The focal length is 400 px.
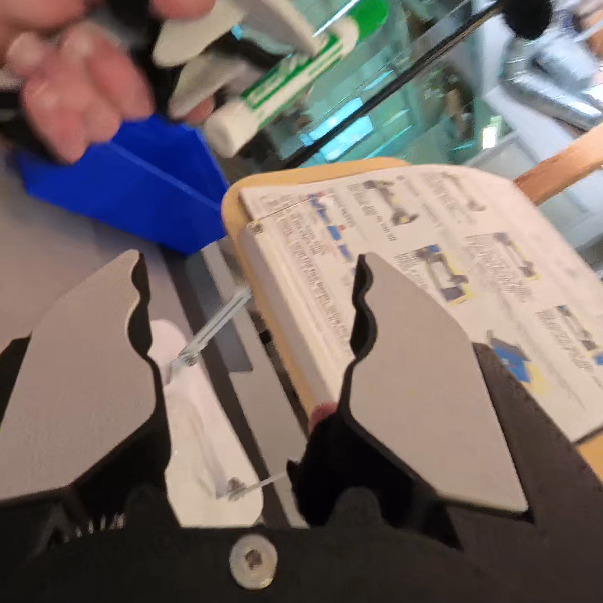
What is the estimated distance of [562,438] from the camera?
0.254 feet

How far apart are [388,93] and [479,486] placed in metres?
1.987

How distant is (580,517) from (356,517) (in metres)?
0.033

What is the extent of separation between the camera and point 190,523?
1.108ft

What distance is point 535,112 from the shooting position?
12.070 feet

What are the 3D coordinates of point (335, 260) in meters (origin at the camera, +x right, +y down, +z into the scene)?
(0.025, -0.037, 0.350)

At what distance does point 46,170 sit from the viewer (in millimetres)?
347

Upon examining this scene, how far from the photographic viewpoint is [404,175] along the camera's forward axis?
43.5 centimetres

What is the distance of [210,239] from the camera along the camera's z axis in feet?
1.915

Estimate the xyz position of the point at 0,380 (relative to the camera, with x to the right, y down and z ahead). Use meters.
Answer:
(-0.059, 0.015, 0.072)

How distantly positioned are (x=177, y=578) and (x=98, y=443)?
2.7 centimetres

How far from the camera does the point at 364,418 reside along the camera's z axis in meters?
0.076

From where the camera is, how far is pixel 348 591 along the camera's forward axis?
50 millimetres

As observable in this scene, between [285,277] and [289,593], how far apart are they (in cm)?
25.9

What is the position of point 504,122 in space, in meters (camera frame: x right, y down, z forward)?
(1.922, -1.756, 4.101)

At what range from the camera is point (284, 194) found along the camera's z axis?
0.372 metres
